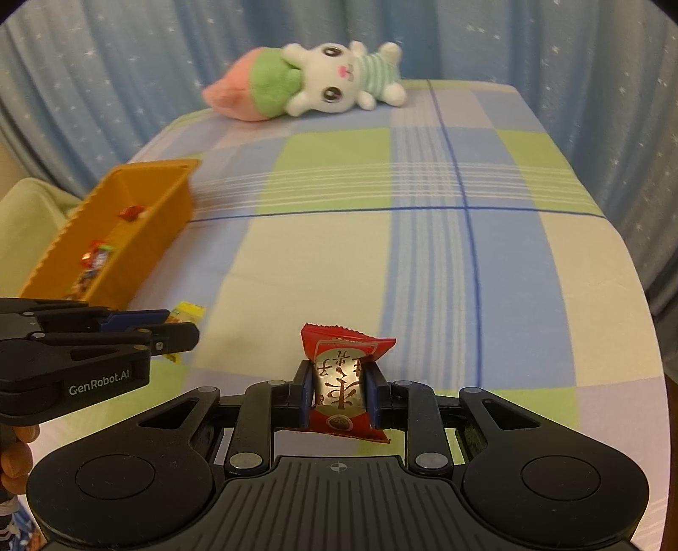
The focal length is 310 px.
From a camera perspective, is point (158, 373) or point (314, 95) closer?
point (158, 373)

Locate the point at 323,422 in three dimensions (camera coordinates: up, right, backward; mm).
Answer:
(-54, -6, -126)

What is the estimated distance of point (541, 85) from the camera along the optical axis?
20.13 inches

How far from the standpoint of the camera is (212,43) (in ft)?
1.745

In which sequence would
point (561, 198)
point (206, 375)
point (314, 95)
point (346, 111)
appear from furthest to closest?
point (346, 111), point (314, 95), point (561, 198), point (206, 375)

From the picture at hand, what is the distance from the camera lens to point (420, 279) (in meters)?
0.244

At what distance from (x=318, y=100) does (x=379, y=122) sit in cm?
10.2

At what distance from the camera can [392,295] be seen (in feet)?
0.791

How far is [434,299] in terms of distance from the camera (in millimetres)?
232

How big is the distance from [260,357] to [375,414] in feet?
0.496

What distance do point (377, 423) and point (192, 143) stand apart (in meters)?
0.594

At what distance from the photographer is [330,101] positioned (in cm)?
41.9

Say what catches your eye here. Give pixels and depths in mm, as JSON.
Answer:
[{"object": "yellow candy", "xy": [186, 311], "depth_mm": 201}, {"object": "red candy", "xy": [344, 381], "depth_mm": 125}]

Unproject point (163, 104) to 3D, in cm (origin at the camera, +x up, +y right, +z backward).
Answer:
(53.9, -49.8, -68.6)

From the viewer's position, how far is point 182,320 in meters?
0.194

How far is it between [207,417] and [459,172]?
0.332 metres

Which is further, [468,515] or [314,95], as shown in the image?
[314,95]

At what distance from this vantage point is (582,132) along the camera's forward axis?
0.550 m
